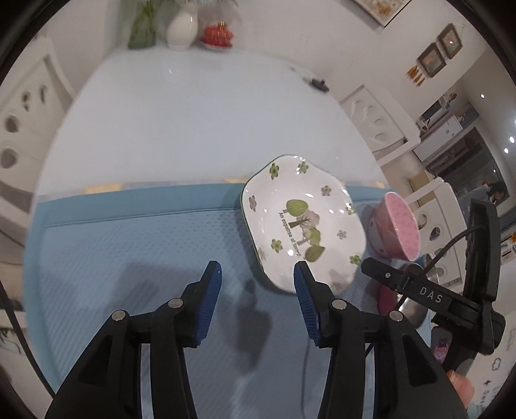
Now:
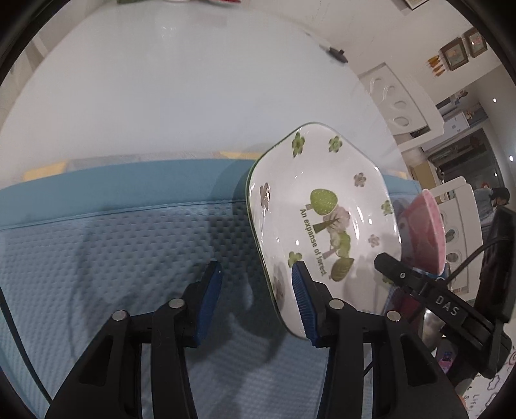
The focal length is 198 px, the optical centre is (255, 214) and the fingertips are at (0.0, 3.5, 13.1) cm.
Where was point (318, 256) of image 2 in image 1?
[293, 243]
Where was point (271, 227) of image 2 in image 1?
[258, 222]
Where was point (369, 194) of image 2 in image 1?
[335, 201]
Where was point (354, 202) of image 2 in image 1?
[322, 207]
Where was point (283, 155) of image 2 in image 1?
[264, 178]
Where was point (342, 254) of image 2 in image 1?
[313, 243]
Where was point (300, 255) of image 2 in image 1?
[280, 241]
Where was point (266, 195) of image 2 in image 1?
[253, 202]
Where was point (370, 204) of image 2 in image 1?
[336, 208]
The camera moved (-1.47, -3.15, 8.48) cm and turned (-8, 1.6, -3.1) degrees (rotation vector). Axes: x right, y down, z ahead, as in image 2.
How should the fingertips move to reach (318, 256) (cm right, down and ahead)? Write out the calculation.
Match in image 1: (293, 243)
Lens distortion: small
Without the rotation = (293, 243) rotated by (8, -1.6, 3.1) degrees = (286, 217)
Parallax in y = 217 - 256 = -39 px
Pixels from centre = 217 - 214 = 3 px
Depth = (focal length · move down - pixels from centre · move ahead) / parallax = (198 · (-3.15) - 3 · 8.48) / (-39) = (-623.7 - 25.44) / (-39) = -649.14 / (-39) = 16.6 cm
Right of the camera ≈ 5.5 cm
Down from the camera ≈ 3.6 cm
Offset = (right, down, depth) - fingertips = (5.5, 3.6, 16.6) - (0.0, 3.5, 13.1) = (5.5, 0.1, 3.5) cm
Between the fingers? no
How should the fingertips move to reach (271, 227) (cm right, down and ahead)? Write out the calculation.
Match in image 1: (258, 222)
Lens distortion: small
Without the rotation = (258, 222) rotated by (8, -1.6, 3.1) degrees = (253, 194)
Parallax in y = 194 - 227 = -33 px
Pixels from centre = 194 - 214 = -20 px
Depth = (focal length · move down - pixels from centre · move ahead) / parallax = (198 · (-3.15) - (-20) · 8.48) / (-33) = (-623.7 - (-169.6)) / (-33) = -454.1 / (-33) = 13.8 cm
Right of the camera = (x - centre x) · depth / focal length = (271 - 255) · 13.8 / 198 = 1.1 cm
Down from the camera = (y - centre y) · depth / focal length = (227 - 214) · 13.8 / 198 = 0.9 cm
Offset = (right, down, depth) - fingertips = (1.1, 0.9, 13.8) - (0.0, 3.5, 13.1) = (1.1, -2.6, 0.7) cm
Between the fingers? no
